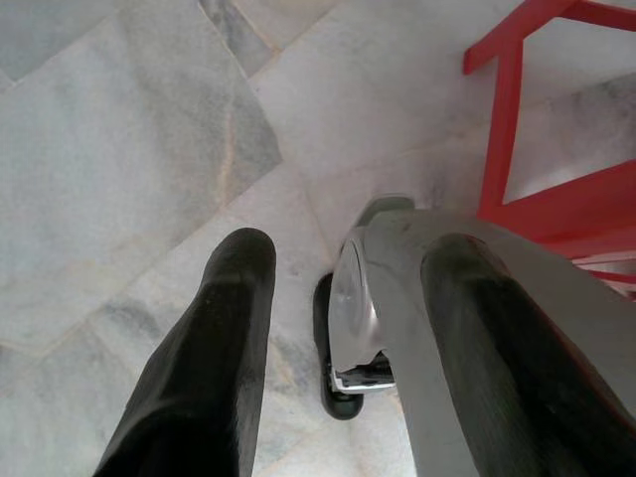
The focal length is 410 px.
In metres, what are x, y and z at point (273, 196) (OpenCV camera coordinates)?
(-0.070, -0.064, 0.589)

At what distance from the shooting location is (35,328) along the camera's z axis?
0.575 m

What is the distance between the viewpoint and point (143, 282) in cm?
58.3

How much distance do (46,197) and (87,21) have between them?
267 mm

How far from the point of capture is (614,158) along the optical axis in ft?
1.975

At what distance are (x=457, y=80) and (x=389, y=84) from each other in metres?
0.104

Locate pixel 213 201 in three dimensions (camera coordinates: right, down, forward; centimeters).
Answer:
(-15.8, -5.7, 58.8)

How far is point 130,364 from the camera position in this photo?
1.897ft

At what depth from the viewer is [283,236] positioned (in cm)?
58.8

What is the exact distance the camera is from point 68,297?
0.579m

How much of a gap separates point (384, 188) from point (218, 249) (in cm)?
52.1

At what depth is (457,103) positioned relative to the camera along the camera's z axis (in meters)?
0.601

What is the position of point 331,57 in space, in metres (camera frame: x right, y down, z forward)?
(0.014, -0.273, 0.597)

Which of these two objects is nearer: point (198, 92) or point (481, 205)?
point (481, 205)

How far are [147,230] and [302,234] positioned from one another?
226mm

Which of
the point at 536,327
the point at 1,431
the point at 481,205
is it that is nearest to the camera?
the point at 536,327

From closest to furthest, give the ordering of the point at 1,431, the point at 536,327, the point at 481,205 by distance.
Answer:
the point at 536,327 < the point at 481,205 < the point at 1,431

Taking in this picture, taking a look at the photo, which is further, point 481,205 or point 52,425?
point 52,425

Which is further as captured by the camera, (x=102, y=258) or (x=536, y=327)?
(x=102, y=258)

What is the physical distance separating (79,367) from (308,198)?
409 mm

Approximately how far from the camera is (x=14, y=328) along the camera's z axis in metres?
0.574

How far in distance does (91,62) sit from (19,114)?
0.129m

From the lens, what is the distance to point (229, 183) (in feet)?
1.931
